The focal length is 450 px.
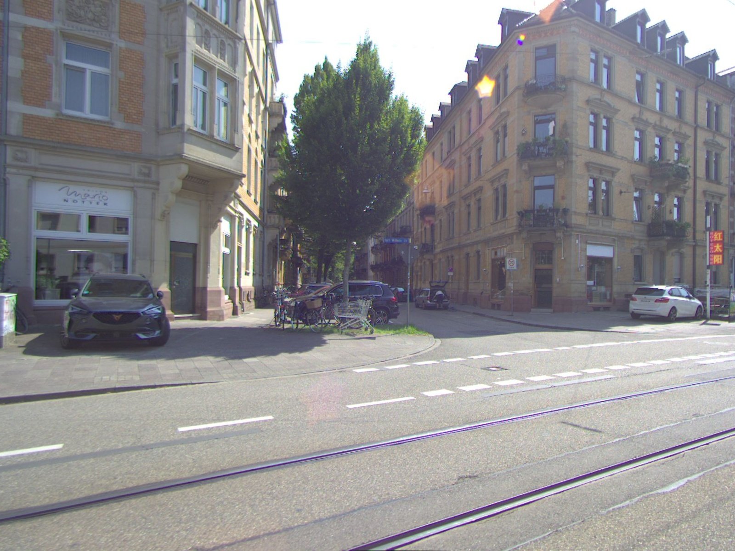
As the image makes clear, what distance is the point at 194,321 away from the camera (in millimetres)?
14027

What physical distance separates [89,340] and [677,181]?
106ft

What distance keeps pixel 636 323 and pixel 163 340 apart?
16.6 metres

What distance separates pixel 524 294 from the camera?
25036 mm

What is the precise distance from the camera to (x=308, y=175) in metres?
13.8

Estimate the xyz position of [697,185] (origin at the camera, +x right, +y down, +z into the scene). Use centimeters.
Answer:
(2333, -611, 3057)

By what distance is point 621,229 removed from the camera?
1038 inches

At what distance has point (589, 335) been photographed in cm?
1264

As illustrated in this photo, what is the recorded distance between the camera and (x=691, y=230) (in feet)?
99.4

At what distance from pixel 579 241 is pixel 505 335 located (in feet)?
47.6

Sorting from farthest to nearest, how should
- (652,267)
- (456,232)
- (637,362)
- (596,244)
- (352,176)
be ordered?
(456,232)
(652,267)
(596,244)
(352,176)
(637,362)

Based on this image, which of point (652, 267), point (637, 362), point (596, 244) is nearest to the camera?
point (637, 362)

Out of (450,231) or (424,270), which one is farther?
(424,270)

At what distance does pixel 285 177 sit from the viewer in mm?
14573

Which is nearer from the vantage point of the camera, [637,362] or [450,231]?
[637,362]

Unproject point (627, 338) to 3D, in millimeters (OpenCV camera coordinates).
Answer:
(7176, 1665, 12030)

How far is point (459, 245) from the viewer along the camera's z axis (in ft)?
118

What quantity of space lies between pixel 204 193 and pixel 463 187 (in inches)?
914

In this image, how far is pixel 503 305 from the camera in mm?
26415

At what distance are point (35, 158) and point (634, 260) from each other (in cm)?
3059

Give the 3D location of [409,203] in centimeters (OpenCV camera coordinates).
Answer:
(537, -860, 5620)

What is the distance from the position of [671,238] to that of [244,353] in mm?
29759
